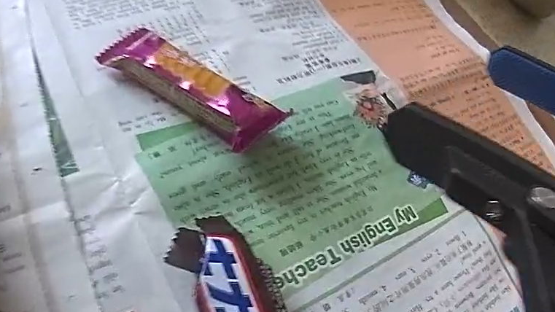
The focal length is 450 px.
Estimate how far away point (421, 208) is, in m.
0.203
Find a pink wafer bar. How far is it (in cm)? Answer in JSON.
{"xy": [194, 86], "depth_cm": 18.1}
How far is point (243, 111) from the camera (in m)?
0.180
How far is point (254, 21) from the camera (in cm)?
23.4
